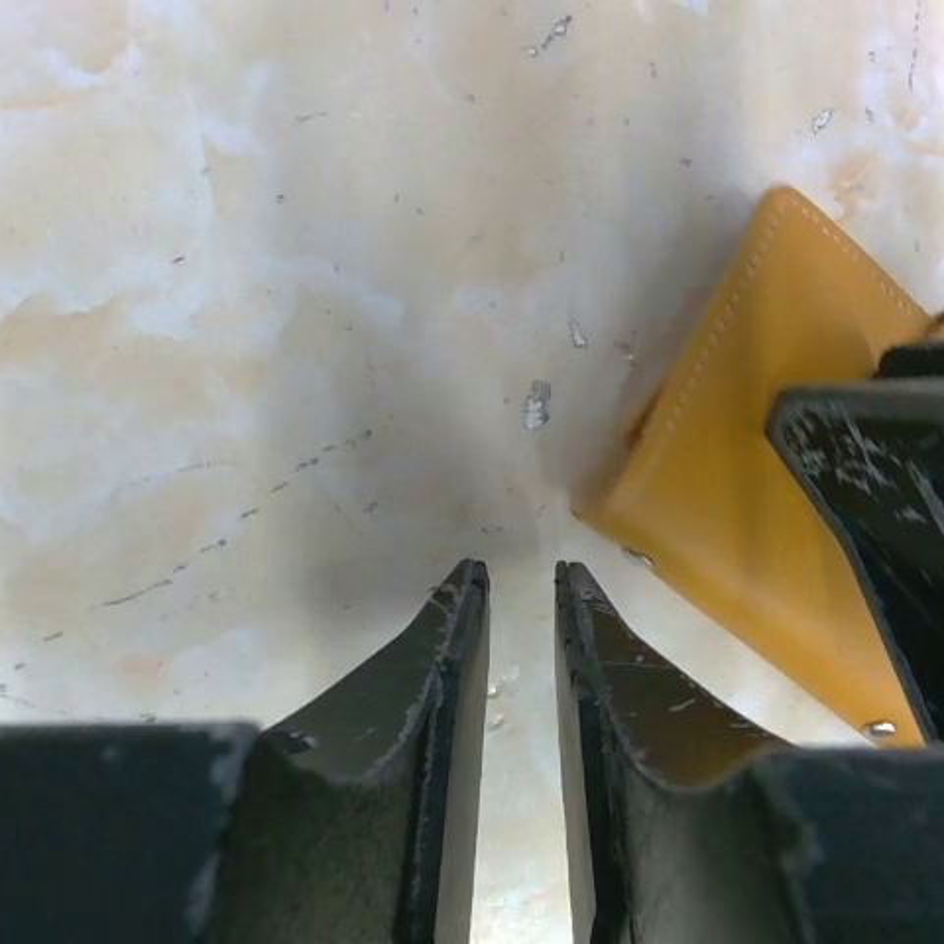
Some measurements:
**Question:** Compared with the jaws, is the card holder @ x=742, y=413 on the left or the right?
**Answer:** The card holder @ x=742, y=413? right.

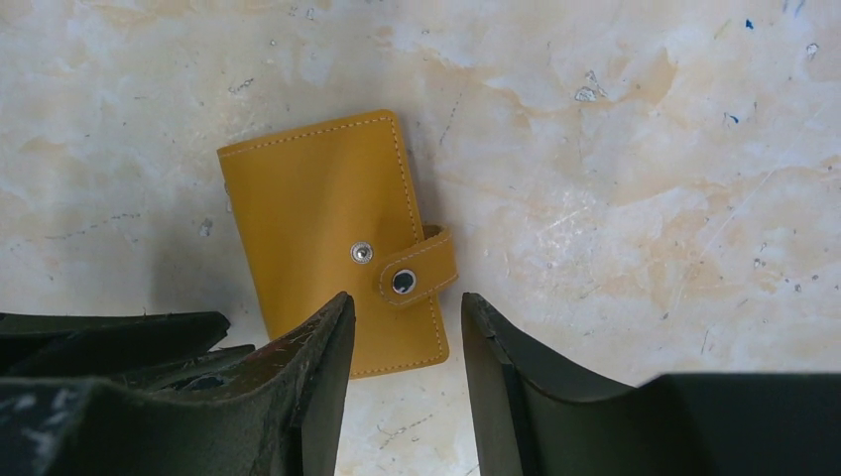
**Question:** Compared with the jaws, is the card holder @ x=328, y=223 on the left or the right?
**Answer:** The card holder @ x=328, y=223? left.

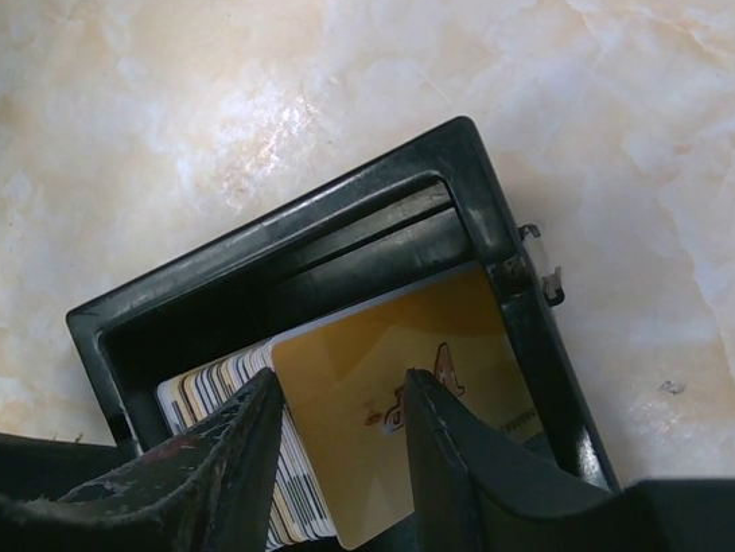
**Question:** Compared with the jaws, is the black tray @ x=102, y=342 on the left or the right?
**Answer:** The black tray @ x=102, y=342? left.

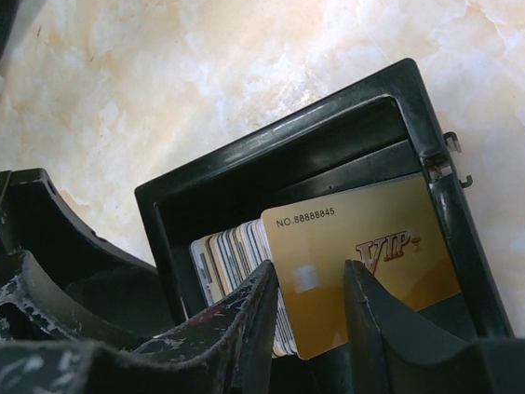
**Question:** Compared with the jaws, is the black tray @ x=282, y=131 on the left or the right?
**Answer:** The black tray @ x=282, y=131? left.

